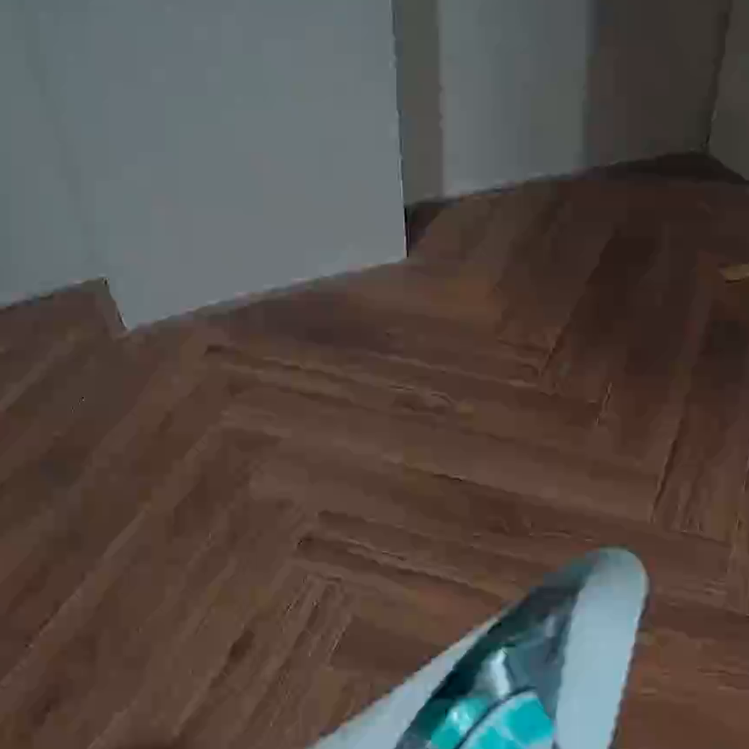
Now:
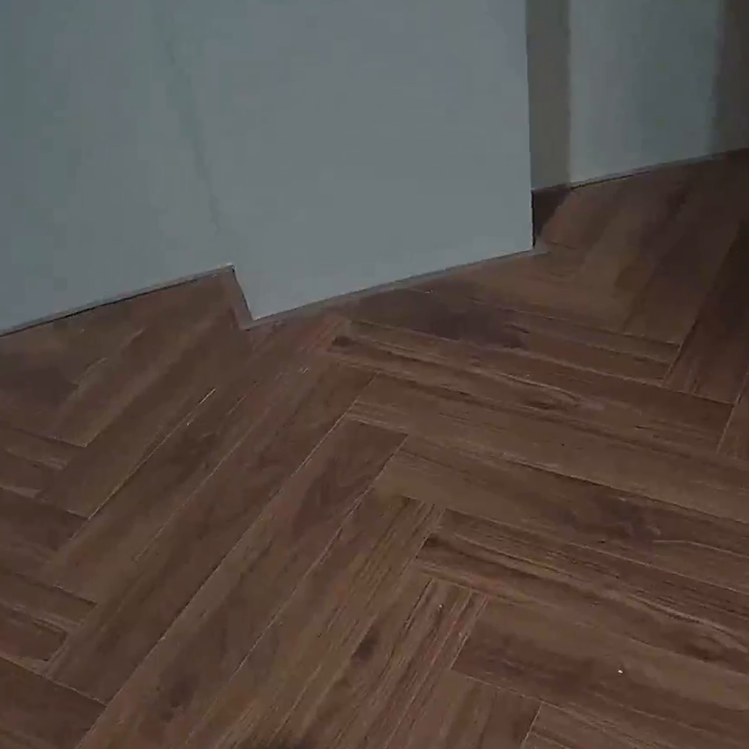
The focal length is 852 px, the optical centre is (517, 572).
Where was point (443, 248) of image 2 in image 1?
[318, 258]
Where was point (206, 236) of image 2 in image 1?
[77, 250]
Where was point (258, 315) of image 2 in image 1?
[131, 326]
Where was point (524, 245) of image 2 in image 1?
[398, 256]
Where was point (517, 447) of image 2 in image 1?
[392, 449]
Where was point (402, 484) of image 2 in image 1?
[277, 487]
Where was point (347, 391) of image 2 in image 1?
[222, 398]
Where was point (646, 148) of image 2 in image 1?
[519, 163]
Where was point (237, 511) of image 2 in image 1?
[108, 518]
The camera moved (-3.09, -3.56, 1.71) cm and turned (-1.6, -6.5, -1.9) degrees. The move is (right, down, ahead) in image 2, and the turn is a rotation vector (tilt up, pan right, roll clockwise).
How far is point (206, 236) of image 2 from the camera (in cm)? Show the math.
Match in image 1: (77, 250)
Lens distortion: too large to triangulate
Depth ~ 141.2 cm
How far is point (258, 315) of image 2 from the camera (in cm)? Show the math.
Match in image 1: (131, 326)
Lens distortion: too large to triangulate
Depth ~ 135.0 cm
